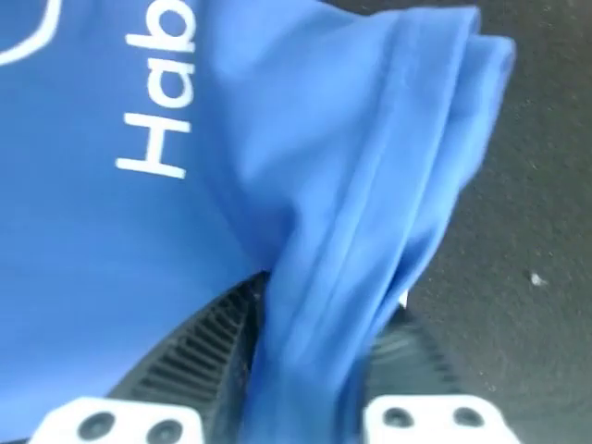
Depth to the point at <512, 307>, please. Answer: Approx. 9.5 in
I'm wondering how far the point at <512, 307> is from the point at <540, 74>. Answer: Approx. 5.6 in
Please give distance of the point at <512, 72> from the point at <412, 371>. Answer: Approx. 8.8 in
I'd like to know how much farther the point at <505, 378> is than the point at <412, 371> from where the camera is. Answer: Approx. 5.9 in
